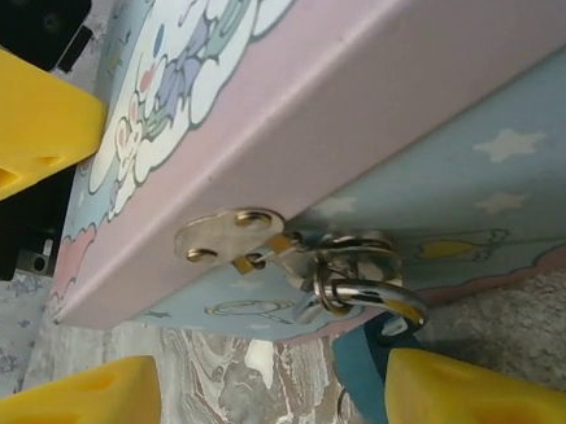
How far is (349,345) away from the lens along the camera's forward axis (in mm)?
121

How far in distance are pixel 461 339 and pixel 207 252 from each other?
0.07 m

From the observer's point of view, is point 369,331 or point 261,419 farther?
point 261,419

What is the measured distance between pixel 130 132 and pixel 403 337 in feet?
0.24

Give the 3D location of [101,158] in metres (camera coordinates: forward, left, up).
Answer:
(0.122, 0.044, 0.013)

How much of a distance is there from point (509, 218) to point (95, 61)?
0.70 m

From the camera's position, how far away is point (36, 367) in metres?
0.58

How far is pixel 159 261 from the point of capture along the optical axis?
0.274 feet

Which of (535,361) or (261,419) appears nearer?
(535,361)

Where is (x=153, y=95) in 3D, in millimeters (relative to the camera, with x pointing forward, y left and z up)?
(91, 24, 21)

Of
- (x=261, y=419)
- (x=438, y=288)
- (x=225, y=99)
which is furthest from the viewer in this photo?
(x=261, y=419)

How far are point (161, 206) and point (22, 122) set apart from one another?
2.92 inches

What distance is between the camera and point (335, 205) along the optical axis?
0.07 meters

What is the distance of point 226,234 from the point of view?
72 mm

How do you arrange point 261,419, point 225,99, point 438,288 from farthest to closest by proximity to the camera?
point 261,419
point 438,288
point 225,99

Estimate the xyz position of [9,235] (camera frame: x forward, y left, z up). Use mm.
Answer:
(194, 106, -9)

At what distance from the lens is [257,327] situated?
0.14 meters

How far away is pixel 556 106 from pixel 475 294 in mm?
68

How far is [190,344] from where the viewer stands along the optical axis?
0.23m

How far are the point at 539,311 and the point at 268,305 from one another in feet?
0.18

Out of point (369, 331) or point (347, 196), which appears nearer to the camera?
point (347, 196)

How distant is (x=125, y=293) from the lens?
0.323ft

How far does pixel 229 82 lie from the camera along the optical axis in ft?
0.20
